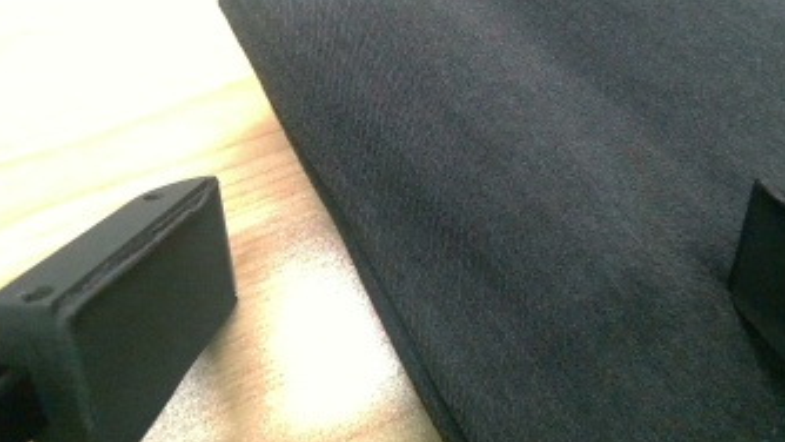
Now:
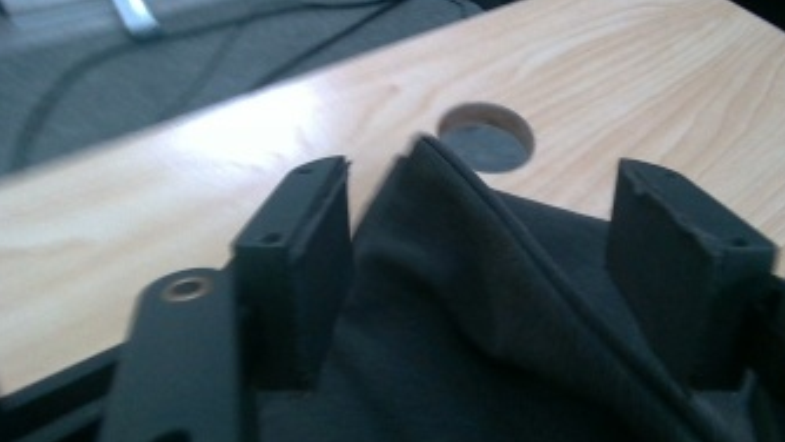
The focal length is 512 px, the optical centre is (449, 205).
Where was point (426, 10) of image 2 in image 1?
out of view
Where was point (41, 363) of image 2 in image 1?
out of view
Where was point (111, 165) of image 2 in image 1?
out of view
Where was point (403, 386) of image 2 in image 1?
out of view
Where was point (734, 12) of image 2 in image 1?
out of view
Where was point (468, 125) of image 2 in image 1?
out of view
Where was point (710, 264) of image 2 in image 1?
on the gripper
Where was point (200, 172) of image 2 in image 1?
out of view
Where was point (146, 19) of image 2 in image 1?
out of view
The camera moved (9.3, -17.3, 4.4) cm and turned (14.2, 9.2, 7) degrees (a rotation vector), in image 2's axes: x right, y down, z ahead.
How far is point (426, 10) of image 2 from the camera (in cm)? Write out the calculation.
In image 1: out of view, so can't triangulate
Depth by eye ≈ 141.9 cm
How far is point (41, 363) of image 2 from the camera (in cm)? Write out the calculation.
In image 1: out of view, so can't triangulate
Depth by eye ≈ 16.6 cm
